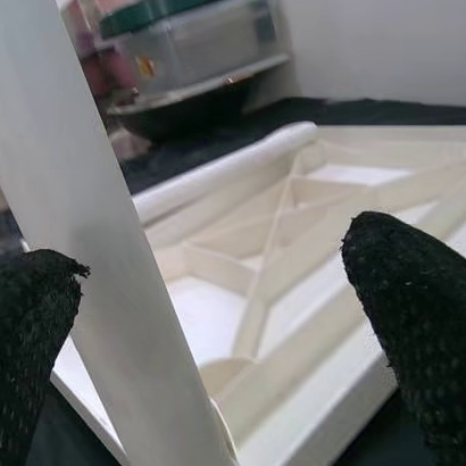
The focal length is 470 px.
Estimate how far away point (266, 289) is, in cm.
34.1
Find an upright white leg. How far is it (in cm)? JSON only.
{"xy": [63, 207], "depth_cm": 11.7}
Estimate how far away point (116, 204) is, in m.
0.119
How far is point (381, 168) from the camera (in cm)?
50.2
